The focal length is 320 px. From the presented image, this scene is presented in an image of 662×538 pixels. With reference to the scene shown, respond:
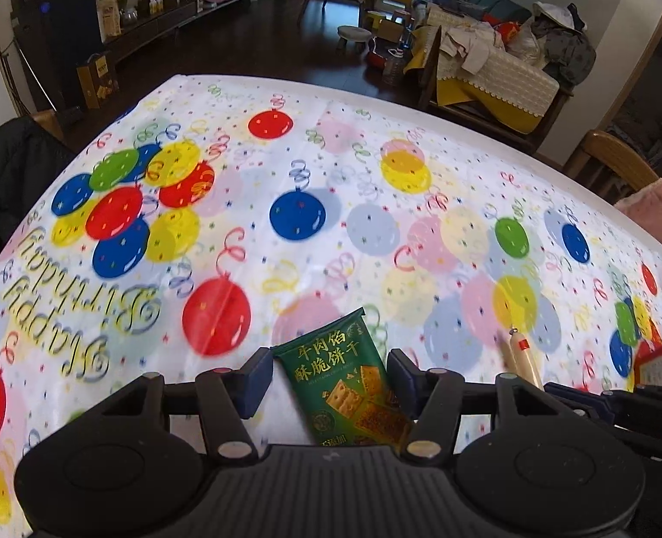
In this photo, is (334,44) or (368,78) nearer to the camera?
(368,78)

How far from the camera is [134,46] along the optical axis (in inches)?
60.69

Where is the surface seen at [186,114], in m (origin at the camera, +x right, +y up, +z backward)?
(-0.140, 0.151, -0.266)

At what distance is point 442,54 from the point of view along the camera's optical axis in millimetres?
1289

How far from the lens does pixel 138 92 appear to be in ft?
4.841

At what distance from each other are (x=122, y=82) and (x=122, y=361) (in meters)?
2.291

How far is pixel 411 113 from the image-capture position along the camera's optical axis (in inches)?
12.56

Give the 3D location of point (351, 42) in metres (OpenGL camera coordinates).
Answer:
(0.172, 1.907, -2.226)

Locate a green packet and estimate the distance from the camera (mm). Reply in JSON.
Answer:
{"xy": [351, 379], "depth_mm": 157}

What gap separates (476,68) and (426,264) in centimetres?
161.3

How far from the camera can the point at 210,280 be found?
7.19 inches

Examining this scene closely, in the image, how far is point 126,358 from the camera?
149mm

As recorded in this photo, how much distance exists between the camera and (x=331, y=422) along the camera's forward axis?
0.483 ft

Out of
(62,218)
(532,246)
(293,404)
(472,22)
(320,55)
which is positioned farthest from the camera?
(320,55)

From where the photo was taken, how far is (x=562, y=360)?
0.190m

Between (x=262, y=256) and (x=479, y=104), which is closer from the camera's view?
(x=262, y=256)

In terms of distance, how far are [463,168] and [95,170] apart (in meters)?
0.336
